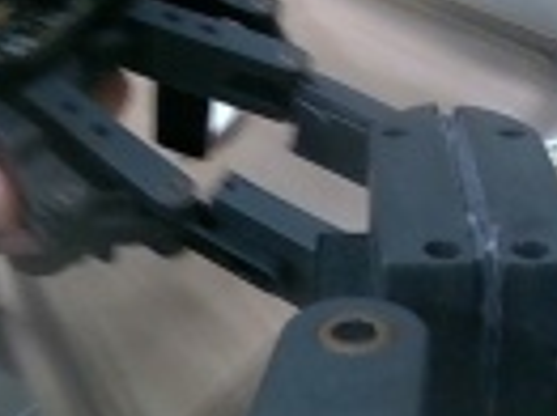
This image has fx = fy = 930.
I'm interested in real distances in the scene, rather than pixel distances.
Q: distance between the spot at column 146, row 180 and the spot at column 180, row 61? 5.4 centimeters
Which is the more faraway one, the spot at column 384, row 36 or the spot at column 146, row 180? It's the spot at column 384, row 36.
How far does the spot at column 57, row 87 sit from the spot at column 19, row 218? Looks like 3.2 centimeters.
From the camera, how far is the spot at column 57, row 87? Looks like 22.0 centimeters.
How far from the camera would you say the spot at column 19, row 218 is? It's about 21.6 centimeters away.
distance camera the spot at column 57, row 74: I'd say 22.8 centimeters.
